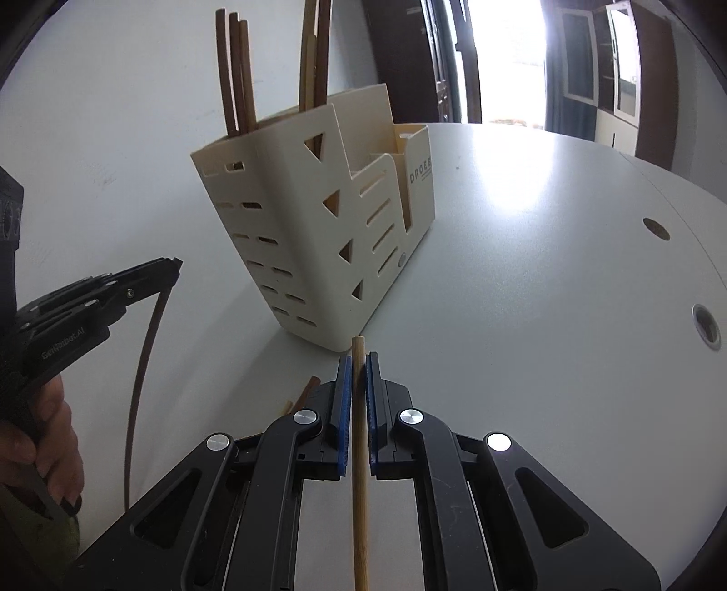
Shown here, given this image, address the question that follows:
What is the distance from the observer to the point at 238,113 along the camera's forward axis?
139 millimetres

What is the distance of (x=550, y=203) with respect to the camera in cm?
31.6

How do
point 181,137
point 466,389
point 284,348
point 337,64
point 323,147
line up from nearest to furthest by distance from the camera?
1. point 323,147
2. point 466,389
3. point 284,348
4. point 181,137
5. point 337,64

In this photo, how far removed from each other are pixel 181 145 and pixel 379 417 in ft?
2.992

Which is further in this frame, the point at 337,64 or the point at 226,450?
the point at 337,64

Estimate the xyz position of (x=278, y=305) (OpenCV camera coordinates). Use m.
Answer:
(-0.064, 0.006, 0.202)

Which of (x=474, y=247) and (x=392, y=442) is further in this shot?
(x=474, y=247)

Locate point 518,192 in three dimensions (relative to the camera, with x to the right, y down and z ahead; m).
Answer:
(0.225, -0.155, 0.346)

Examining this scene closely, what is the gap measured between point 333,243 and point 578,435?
0.210 metres

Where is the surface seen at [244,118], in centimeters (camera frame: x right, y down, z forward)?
(-7.8, -11.6, 14.2)

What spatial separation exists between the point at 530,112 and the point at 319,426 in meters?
3.295

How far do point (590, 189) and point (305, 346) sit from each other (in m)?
0.491

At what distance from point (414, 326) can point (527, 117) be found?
3173 mm

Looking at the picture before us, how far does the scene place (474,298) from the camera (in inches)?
9.13

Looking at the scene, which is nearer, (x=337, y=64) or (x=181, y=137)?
(x=181, y=137)

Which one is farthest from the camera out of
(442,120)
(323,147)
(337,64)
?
(442,120)

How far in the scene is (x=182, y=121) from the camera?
581 mm

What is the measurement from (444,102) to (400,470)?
8.275 ft

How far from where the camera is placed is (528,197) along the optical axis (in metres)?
0.333

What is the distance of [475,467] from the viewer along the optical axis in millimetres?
66

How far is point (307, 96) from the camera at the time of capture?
11.8 centimetres

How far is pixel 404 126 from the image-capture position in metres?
0.249

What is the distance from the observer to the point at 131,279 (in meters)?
0.118
